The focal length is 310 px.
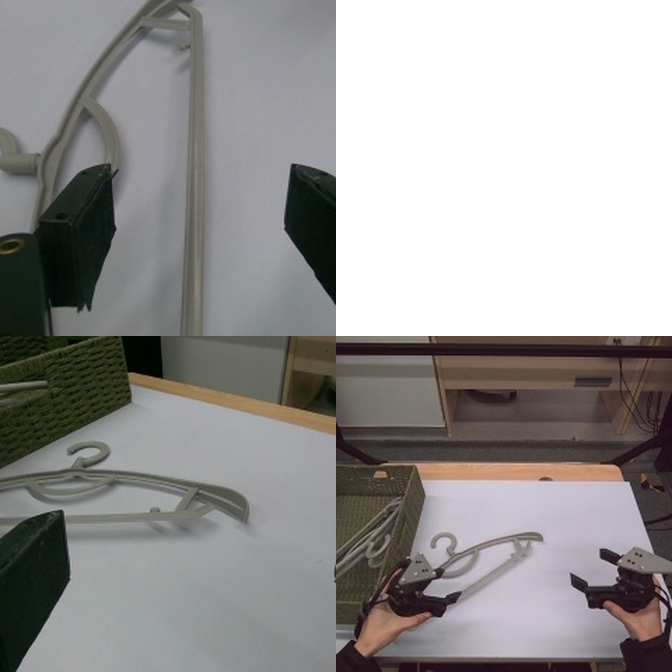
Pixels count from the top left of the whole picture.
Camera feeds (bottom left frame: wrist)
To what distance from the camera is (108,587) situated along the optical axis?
267mm

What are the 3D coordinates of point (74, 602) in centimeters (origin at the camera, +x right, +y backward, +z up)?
(-7.8, -25.8, -8.3)

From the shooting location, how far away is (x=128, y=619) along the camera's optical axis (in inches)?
9.55

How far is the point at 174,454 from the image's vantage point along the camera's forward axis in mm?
417

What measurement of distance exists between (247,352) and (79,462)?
132.2cm

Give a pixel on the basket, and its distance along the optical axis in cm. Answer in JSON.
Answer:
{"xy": [53, 378], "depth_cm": 44.0}

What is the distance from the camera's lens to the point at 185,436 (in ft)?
1.478

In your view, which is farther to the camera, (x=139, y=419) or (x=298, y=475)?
(x=139, y=419)

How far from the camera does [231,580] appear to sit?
0.853ft

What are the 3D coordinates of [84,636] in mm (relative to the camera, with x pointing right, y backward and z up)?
(-64, -235, -102)

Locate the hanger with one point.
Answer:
[110,479]

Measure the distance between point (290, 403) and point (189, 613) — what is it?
154.3 centimetres

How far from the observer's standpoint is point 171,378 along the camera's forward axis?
1.772 m

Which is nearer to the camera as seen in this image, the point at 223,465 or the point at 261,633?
the point at 261,633

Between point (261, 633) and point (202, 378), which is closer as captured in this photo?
point (261, 633)

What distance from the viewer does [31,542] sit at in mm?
75

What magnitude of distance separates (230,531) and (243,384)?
4.695 ft

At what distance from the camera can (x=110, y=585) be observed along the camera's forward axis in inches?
10.54
